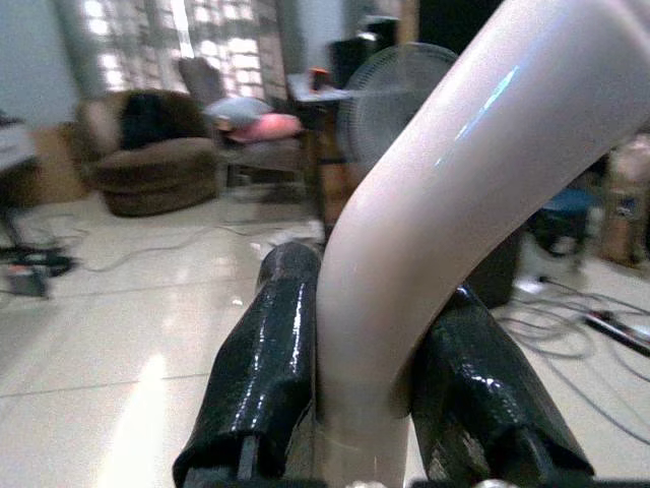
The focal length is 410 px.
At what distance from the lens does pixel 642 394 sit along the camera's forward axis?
938mm

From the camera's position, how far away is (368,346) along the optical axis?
0.218 ft

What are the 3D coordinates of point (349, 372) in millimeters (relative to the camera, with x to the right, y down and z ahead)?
(4, 22, 69)

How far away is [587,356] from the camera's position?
1047 mm

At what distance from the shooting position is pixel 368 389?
0.231 ft

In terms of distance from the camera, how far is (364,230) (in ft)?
0.208

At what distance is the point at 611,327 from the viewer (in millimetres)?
1102

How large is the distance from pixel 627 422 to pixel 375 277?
1.112m

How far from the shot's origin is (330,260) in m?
0.069

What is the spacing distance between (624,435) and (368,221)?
1091 millimetres

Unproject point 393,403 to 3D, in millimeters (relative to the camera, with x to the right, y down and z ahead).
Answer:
(12, 29, 73)

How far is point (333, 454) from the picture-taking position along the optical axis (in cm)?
8.0
